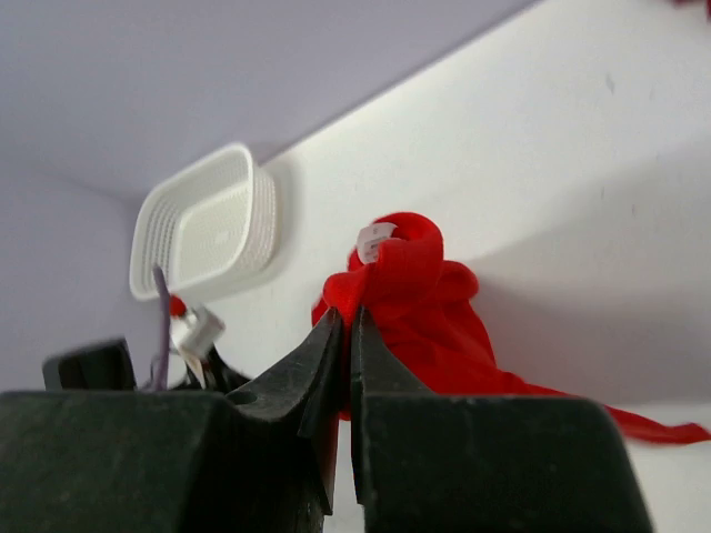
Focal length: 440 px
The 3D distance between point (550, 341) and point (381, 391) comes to 44.2 centimetres.
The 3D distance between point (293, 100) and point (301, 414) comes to 72.6 centimetres.
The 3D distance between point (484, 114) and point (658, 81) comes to 19.6 centimetres.
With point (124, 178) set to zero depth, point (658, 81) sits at -39.1 centimetres.
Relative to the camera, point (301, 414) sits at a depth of 6.2 centimetres.
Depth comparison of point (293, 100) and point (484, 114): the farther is point (293, 100).
